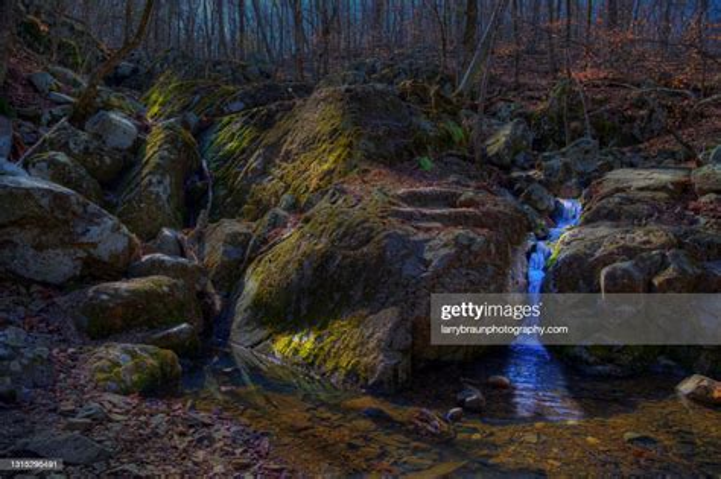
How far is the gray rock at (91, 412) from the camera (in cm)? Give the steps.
Opposite edges: (78, 411), (106, 414)
Real size ≈ 27.4 cm
Size in the image = √((106 − 78)² + (414 − 411)²) = 28 px
Focal length ≈ 540 px
Depth = focal length × real size / size in the image = 540 × 27.4 / 28 = 528.4 cm
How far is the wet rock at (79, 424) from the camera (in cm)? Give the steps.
Opposite edges: (65, 424), (93, 425)
Real size ≈ 24.6 cm
Size in the image = √((93 − 65)² + (425 − 424)²) = 28 px
Depth = focal length × real size / size in the image = 540 × 24.6 / 28 = 474.4 cm
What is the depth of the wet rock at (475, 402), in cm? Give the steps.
Opposite edges: (462, 402), (485, 402)
Real size ≈ 28.0 cm
Size in the image = 485 − 462 = 23 px
Depth = focal length × real size / size in the image = 540 × 28.0 / 23 = 657.4 cm
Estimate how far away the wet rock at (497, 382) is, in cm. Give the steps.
Opposite edges: (487, 380), (511, 383)
Real size ≈ 32.0 cm
Size in the image = √((511 − 487)² + (383 − 380)²) = 24 px
Depth = focal length × real size / size in the image = 540 × 32.0 / 24 = 720.0 cm
